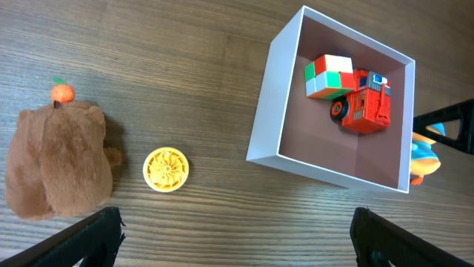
Is the red toy located at (361, 107) sitting left or right of the yellow disc in the photo?
A) left
B) right
-> B
Left or right: which way does the red toy located at (361, 107) travel to reach the brown plush toy located at (60, 162) in this shot?
A) right
B) left
-> B
Seen from the wrist camera, is moving the yellow disc toward the colour-tiled cube located at (328, 73) a move to the right or to the left?
A) left
B) right
-> B
The red toy located at (361, 107) remains still. In the picture, must the yellow disc travel down or up to get to it?
A) up
B) down
-> A
Moving the gripper 190 mm ahead, are its fingertips carried past the colour-tiled cube located at (328, 73)?
A) No
B) Yes
-> A
To end up at the red toy located at (361, 107), does the brown plush toy located at (60, 162) have to move farther from the camera or closer to it?
A) farther
B) closer
-> A
